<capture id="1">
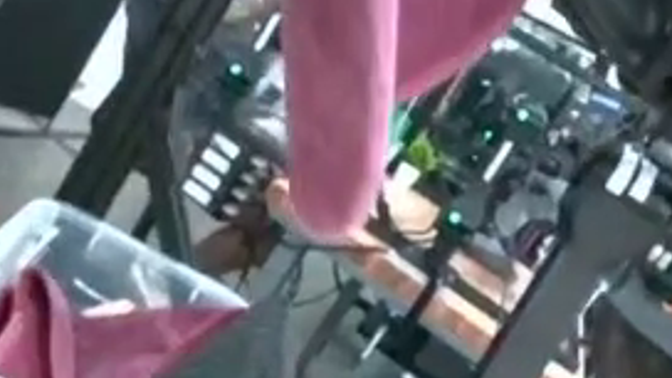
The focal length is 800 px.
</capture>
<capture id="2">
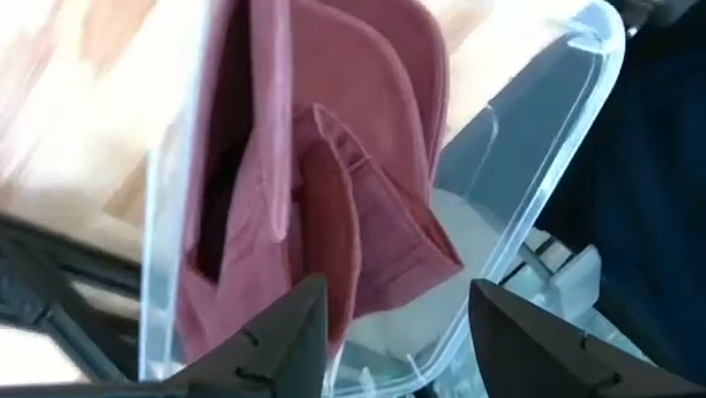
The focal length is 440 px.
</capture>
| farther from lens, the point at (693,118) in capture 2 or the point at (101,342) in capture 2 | the point at (693,118) in capture 2 |
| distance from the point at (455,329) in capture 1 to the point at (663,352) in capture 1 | 1.64 m |
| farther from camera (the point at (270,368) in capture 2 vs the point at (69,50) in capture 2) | the point at (69,50) in capture 2 |
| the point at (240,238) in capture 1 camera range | 2.02 m |
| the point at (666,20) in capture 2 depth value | 0.33 m |
